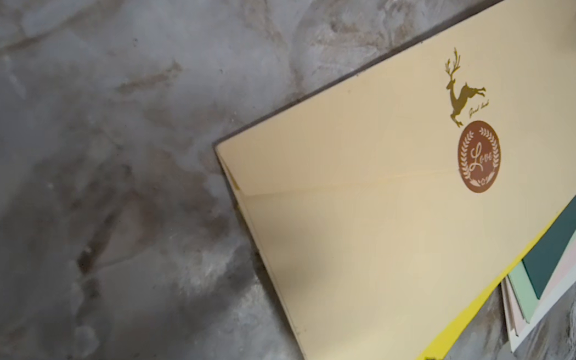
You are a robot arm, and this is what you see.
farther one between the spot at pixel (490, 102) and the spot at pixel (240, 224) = spot at pixel (490, 102)
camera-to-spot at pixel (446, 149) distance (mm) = 166
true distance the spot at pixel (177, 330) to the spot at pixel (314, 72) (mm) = 89
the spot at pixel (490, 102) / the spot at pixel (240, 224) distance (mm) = 135
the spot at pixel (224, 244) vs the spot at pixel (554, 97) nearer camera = spot at pixel (224, 244)
